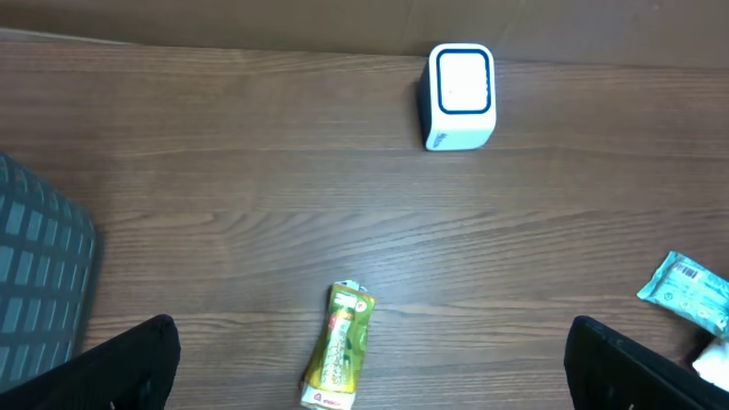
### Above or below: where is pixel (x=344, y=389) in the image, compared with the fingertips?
below

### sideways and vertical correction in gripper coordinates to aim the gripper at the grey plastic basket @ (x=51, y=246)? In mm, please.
286 to the left, 107 down

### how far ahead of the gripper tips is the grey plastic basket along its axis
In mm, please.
210

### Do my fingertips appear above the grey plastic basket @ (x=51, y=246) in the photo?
no

